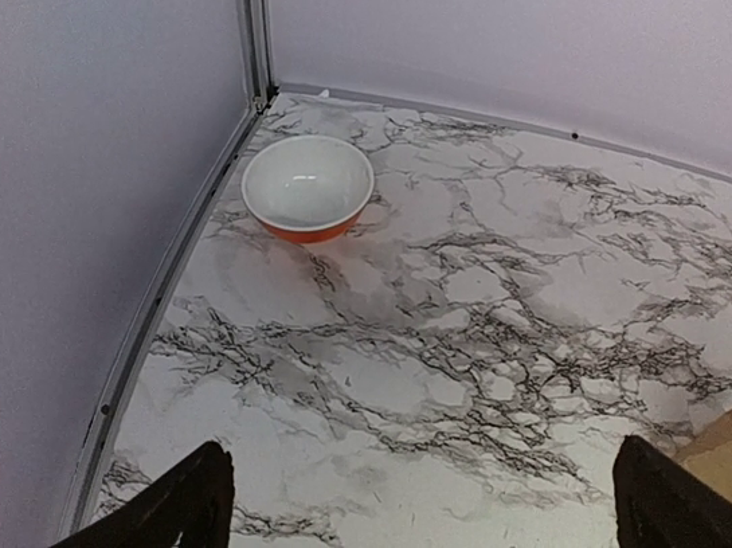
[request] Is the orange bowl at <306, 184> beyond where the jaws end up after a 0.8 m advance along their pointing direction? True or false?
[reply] False.
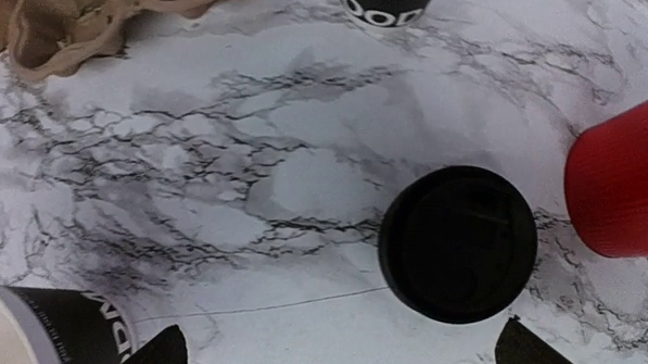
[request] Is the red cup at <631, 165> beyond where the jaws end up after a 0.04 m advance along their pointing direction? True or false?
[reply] True.
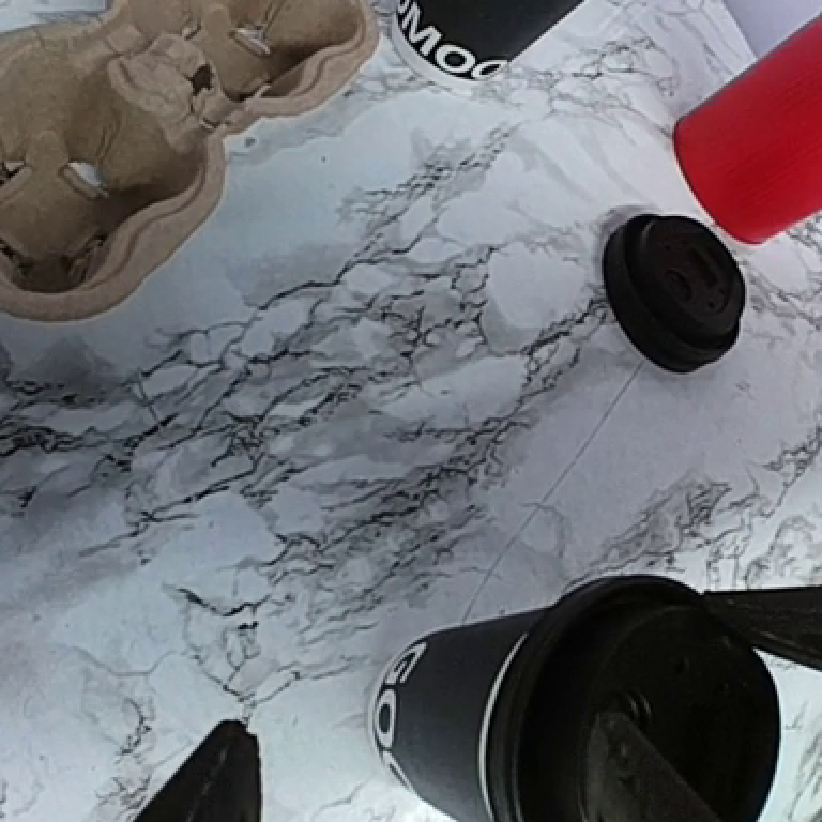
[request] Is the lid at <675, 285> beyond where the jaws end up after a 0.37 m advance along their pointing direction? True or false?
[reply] False.
